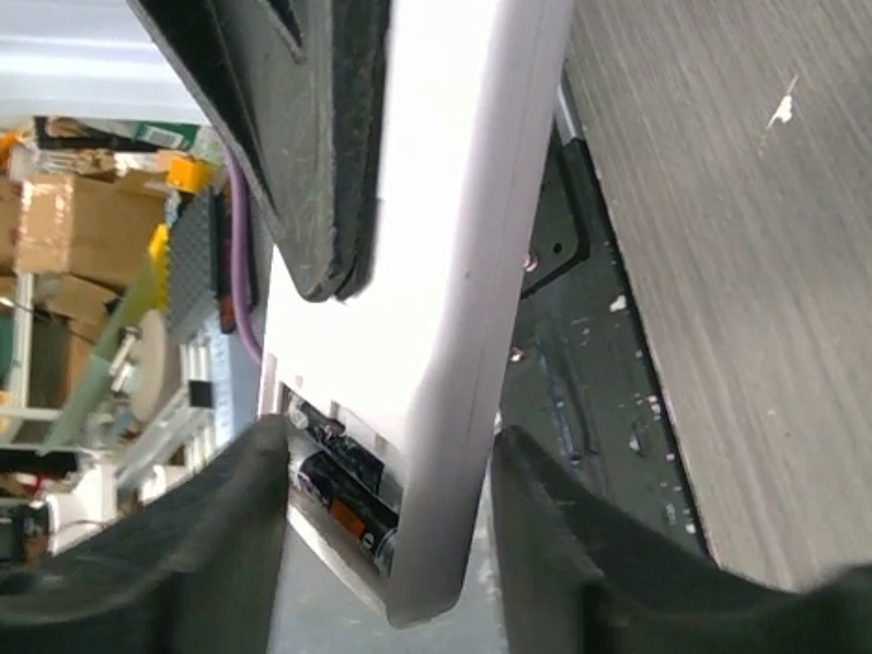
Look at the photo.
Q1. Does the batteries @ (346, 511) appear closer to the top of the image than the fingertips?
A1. no

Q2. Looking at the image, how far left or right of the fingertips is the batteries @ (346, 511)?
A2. 0.007 metres left

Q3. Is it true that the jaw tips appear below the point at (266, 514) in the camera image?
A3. no

